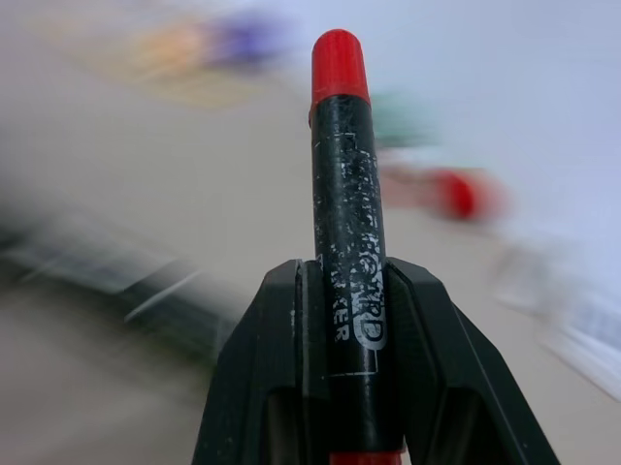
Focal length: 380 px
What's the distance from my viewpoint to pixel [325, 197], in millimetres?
94mm
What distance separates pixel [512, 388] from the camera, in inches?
2.4in
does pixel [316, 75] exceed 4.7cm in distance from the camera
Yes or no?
yes
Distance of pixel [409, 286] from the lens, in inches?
3.0in
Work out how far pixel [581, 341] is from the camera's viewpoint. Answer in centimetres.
41.6cm
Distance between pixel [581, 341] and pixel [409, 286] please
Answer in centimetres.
45.6cm
